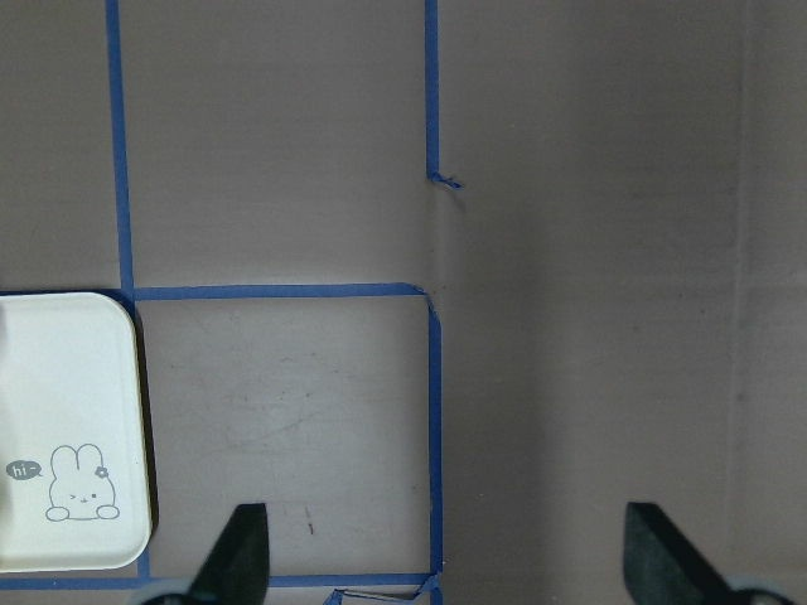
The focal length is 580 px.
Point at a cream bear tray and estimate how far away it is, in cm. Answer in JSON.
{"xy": [73, 482], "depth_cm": 47.1}
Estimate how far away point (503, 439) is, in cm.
47.2
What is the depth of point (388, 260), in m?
0.457
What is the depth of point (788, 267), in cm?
46.2
